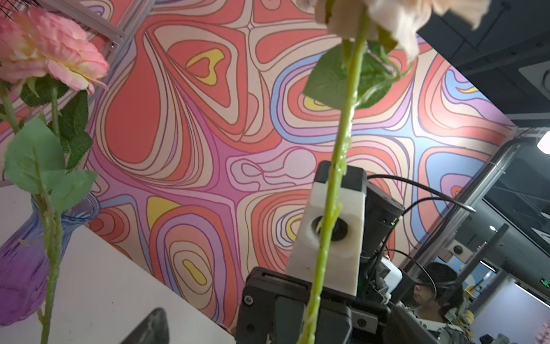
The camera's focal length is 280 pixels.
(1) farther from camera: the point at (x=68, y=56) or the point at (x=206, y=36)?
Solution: The point at (x=206, y=36)
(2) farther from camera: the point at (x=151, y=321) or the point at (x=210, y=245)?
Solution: The point at (x=210, y=245)
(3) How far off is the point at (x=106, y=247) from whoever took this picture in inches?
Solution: About 29.4 inches
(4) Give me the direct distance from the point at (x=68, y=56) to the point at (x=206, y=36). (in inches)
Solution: About 23.7 inches
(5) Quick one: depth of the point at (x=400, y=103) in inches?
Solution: About 29.9 inches
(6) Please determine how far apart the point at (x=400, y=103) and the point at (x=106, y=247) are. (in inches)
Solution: About 34.6 inches
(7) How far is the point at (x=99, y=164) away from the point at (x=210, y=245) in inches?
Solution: About 15.3 inches
